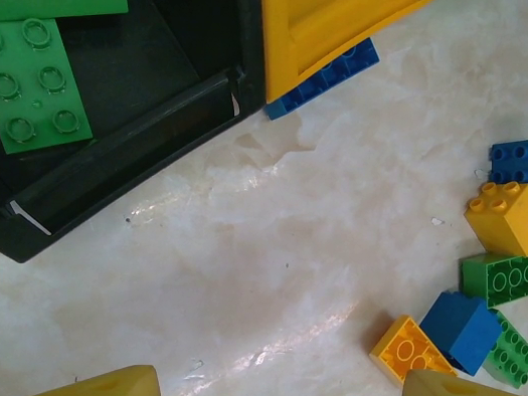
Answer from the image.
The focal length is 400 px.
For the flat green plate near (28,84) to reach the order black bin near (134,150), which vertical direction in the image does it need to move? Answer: Down
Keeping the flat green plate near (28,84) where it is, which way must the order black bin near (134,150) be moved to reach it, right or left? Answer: Left
